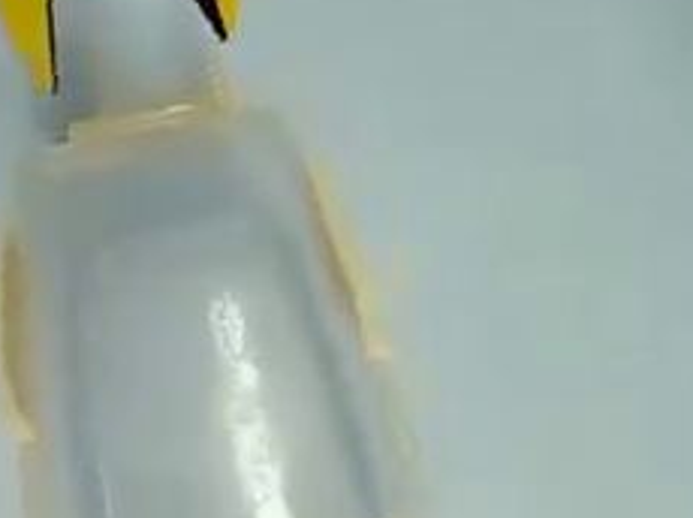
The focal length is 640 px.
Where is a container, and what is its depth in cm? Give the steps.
Location: (206, 402)
Endpoints: (17, 410), (375, 341)
Size in pixels = √((375 - 17)² + (410 - 341)²) = 365 px
Actual size ≈ 15.2 cm
Depth = focal length · actual size / size in pixels = 640 · 15.2 / 365 = 26.7 cm
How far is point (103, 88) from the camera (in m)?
0.344
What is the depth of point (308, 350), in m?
0.258
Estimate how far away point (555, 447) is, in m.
0.235
